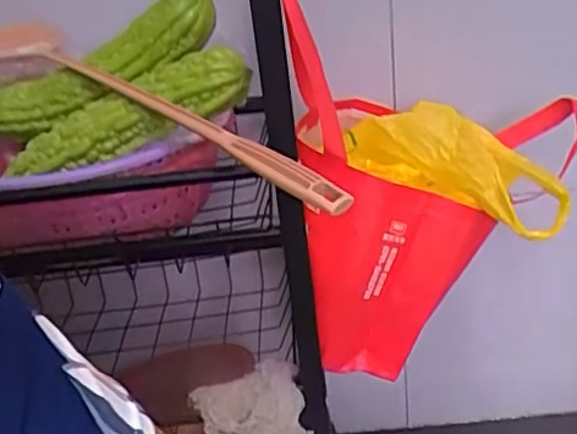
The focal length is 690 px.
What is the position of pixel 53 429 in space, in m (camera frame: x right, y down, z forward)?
(-0.081, 0.073, 0.243)

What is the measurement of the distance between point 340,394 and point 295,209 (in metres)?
0.59

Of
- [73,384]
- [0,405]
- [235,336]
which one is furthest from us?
[235,336]

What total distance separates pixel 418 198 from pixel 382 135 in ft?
0.24

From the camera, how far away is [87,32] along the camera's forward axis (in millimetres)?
759

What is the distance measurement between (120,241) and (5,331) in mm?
329

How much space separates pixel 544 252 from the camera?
1.03 metres

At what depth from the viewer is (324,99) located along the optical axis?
635 millimetres

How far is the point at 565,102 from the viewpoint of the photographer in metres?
0.67

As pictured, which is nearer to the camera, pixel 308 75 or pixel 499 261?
pixel 308 75

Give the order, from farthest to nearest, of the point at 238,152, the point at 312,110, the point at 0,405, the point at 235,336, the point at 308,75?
the point at 235,336 → the point at 312,110 → the point at 308,75 → the point at 238,152 → the point at 0,405

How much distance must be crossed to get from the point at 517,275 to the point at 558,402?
22.5cm

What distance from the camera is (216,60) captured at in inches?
21.17

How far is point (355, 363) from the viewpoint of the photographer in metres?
0.71

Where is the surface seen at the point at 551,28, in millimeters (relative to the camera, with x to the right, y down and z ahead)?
(222, -159, 575)

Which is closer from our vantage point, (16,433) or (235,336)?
(16,433)

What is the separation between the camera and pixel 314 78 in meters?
0.63

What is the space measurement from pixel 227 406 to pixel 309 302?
118 mm

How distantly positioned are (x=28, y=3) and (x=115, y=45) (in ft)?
0.79

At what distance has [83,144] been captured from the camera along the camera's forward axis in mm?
561

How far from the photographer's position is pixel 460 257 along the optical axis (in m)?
0.64

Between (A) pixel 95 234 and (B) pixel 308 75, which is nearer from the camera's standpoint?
(A) pixel 95 234

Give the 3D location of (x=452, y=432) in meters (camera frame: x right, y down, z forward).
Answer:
(0.256, 0.336, 1.056)
